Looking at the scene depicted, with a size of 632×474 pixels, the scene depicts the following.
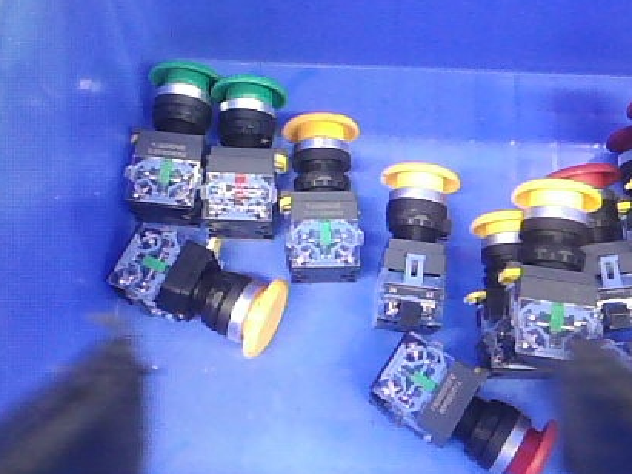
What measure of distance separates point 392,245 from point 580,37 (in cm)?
14.9

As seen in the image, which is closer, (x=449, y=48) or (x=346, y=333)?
(x=346, y=333)

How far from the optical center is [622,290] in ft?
1.108

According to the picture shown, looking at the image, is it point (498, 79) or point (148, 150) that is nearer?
point (148, 150)

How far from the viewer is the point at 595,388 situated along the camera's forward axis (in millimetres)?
101

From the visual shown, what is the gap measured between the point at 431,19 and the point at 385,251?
0.121m

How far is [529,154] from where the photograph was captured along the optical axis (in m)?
0.393

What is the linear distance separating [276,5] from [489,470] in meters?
0.235

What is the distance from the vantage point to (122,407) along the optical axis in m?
0.103

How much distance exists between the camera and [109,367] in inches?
4.14

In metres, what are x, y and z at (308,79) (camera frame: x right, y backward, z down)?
(-0.004, -0.410, -0.086)

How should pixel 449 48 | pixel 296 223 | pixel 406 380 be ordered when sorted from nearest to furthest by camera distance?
pixel 406 380, pixel 296 223, pixel 449 48

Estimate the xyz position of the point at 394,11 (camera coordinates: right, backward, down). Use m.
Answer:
(0.039, -0.367, -0.111)

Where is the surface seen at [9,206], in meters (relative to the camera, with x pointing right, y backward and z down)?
(-0.102, -0.256, -0.010)

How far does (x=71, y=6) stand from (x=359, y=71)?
0.164 m

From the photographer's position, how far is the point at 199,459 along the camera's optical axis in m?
0.343

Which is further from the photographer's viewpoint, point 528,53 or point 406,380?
point 528,53

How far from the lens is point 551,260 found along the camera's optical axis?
31.9cm

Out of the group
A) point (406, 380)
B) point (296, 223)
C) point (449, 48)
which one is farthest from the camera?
point (449, 48)

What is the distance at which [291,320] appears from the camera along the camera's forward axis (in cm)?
36.4

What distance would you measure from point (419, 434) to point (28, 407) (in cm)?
26.8

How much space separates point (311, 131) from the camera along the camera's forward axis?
0.367 m

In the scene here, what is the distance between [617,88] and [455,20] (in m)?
0.104
